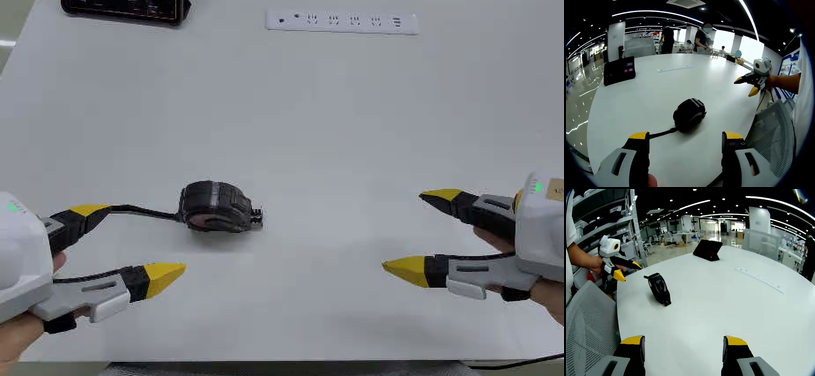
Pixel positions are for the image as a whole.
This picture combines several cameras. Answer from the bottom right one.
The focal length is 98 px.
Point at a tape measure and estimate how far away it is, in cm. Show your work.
Location: (659, 288)
Edge pixels: (652, 274), (668, 305)
Apparent size = √((668 - 652)² + (305 - 274)²) = 35 px
Actual size ≈ 11.2 cm
Distance from the camera = focal length × actual size / apparent size = 98 × 11.2 / 35 = 31.4 cm
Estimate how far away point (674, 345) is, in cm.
19.3
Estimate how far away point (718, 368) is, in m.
0.137
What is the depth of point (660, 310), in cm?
28.7
